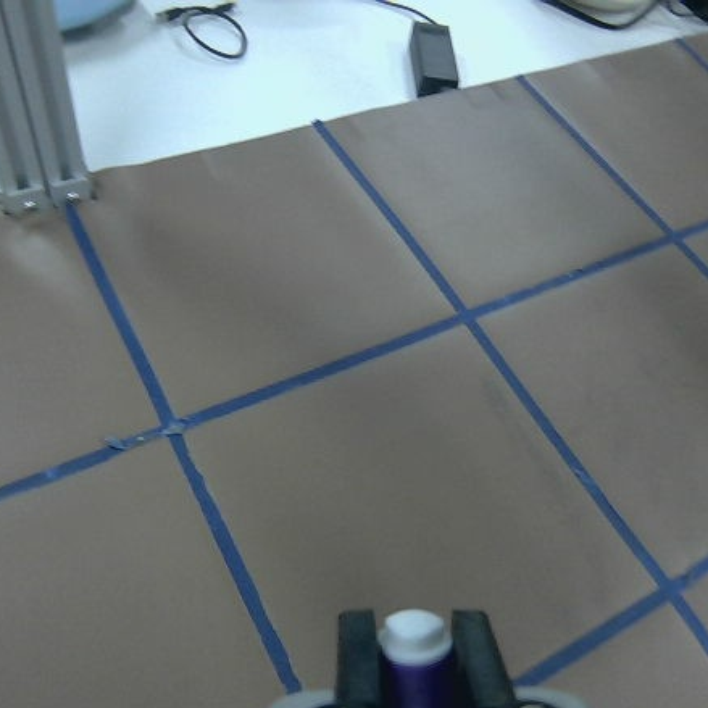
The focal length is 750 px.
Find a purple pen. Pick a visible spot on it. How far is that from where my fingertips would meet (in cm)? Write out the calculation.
Where the fingertips would meet: pixel (412, 658), depth: about 16.0 cm
Purple pen: pixel (416, 636), depth: about 14.3 cm
Ahead = object depth - fingertip depth = 14.3 - 16.0 = -1.7 cm
Right of the fingertips: about 0.0 cm
Down from the fingertips: about -1.0 cm
Straight-line distance = sqrt(ahead^2 + right^2 + down^2) = sqrt((-1.7)^2 + 0.0^2 + (-1.0)^2) = 2.0 cm
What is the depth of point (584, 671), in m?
0.447
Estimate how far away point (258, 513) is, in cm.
46.7
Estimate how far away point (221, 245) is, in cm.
58.0
